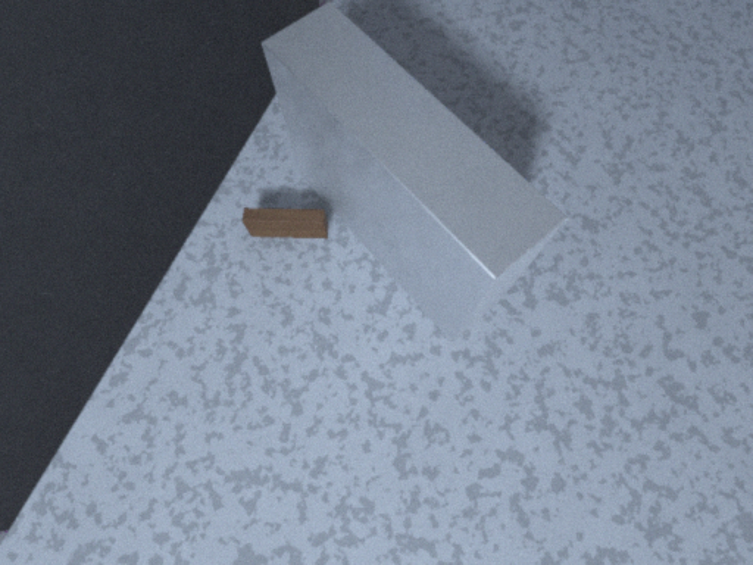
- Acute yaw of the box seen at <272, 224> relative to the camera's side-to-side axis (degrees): 2 deg
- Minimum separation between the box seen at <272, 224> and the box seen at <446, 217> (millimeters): 11 mm
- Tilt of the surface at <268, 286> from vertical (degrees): 90 deg
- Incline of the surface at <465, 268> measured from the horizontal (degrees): 90 deg
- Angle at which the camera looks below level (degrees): 70 deg
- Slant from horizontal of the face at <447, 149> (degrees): 0 deg
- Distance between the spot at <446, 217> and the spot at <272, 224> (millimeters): 169 mm
